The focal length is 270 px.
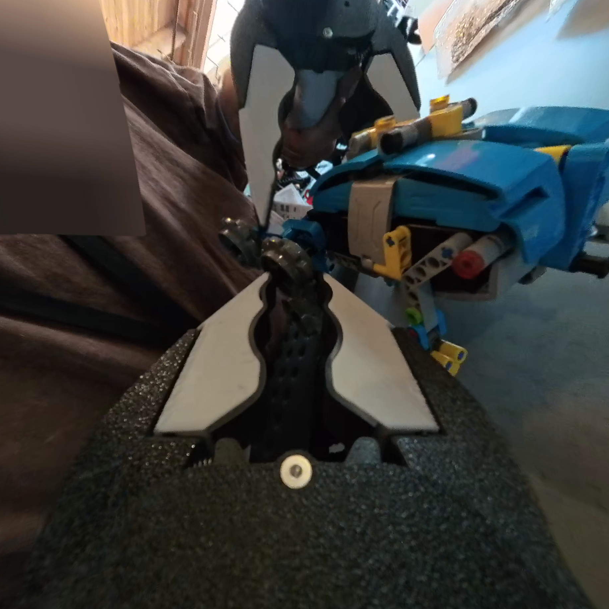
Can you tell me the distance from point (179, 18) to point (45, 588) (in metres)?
6.403

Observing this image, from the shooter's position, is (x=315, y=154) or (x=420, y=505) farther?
(x=315, y=154)

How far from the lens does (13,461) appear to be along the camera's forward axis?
0.154 meters

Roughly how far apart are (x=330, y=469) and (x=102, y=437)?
2.05 inches

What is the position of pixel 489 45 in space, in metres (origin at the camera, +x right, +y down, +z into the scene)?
(0.219, -0.307, 0.317)

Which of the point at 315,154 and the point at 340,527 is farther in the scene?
the point at 315,154

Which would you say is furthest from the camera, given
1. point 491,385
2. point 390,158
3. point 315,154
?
point 315,154

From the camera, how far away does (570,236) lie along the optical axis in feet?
0.276

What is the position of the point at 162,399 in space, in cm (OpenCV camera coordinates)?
(-3.7, 2.5, 6.9)

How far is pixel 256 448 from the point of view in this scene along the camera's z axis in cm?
23.6

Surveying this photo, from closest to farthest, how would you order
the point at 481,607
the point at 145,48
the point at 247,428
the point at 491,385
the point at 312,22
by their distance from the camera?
the point at 481,607 → the point at 247,428 → the point at 491,385 → the point at 312,22 → the point at 145,48

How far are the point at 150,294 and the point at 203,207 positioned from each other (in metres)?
0.119

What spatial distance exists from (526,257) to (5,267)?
275 mm

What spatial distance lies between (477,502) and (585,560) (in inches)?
2.83

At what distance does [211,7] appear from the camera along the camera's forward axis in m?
3.830

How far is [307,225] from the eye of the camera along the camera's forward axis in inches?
5.66

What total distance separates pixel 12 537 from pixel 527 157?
0.300m

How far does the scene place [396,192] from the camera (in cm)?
10.0

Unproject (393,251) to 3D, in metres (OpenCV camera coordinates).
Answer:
(0.034, -0.020, 0.104)

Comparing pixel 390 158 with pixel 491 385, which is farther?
pixel 491 385

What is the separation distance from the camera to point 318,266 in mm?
151

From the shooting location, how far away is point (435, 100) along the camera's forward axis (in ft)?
0.351

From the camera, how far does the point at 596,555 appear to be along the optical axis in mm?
81
